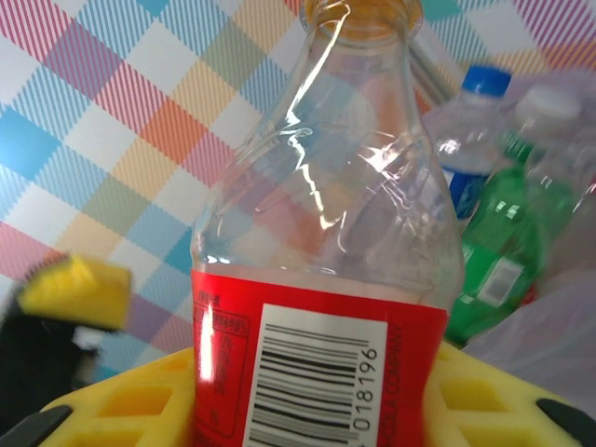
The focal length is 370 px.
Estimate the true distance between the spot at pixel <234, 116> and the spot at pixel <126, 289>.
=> roughly 537 millimeters
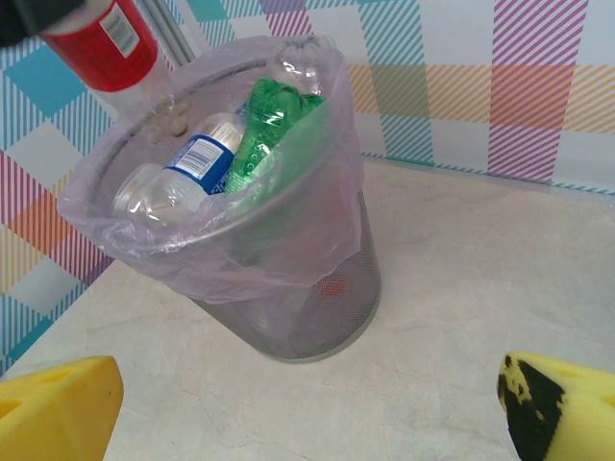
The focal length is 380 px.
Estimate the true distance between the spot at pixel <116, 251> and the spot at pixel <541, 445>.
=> roughly 252 millimeters
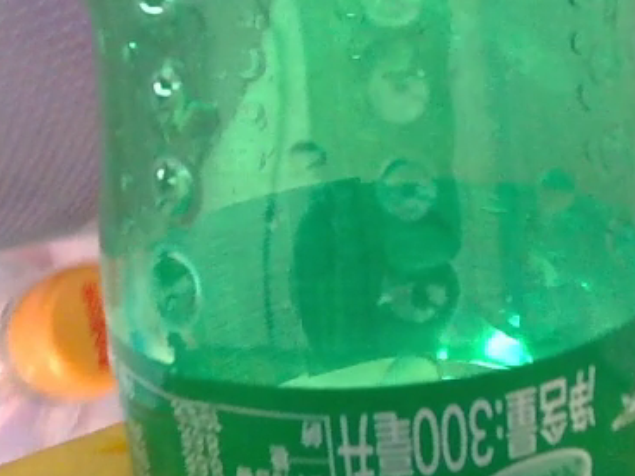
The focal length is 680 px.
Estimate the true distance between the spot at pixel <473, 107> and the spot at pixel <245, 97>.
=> roughly 21 millimeters
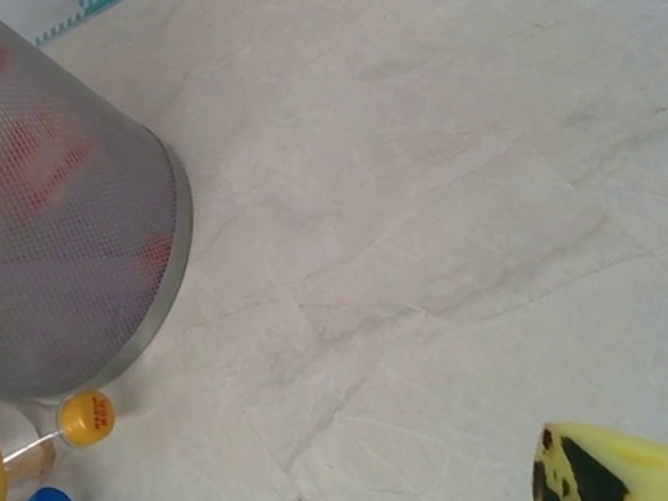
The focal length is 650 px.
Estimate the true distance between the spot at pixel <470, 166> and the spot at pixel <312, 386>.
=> roughly 143 millimeters
